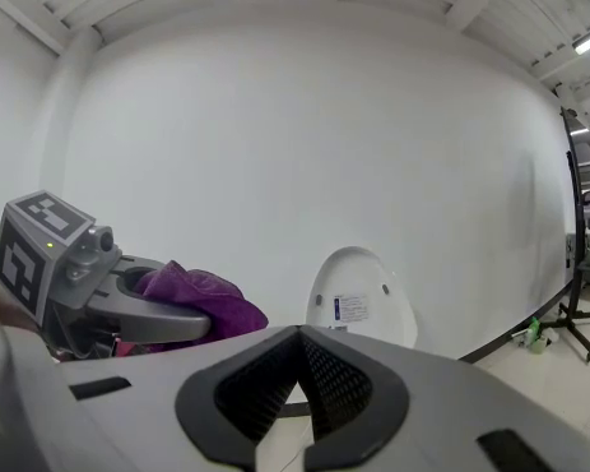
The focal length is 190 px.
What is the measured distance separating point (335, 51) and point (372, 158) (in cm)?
66.6

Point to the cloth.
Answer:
[198, 296]

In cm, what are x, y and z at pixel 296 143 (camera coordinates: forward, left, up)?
(78.8, -0.4, 40.5)

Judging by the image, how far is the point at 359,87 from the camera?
80.0 centimetres

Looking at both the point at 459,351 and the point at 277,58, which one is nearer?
the point at 277,58

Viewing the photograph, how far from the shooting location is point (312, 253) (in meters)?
0.81

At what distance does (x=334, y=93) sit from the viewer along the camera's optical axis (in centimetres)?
79.2

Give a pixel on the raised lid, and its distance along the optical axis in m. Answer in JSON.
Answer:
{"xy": [362, 301], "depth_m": 0.689}

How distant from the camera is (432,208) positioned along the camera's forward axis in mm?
860

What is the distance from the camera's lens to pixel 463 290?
0.90 meters

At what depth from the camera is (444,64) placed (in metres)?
0.83

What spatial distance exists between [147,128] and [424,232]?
1467 mm

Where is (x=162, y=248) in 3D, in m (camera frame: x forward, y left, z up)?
(0.749, 0.575, -0.059)

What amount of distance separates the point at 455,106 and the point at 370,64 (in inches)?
24.58

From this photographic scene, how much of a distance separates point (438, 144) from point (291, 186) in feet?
2.85

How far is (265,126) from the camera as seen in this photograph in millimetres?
774

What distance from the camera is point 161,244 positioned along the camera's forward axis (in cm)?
74.8
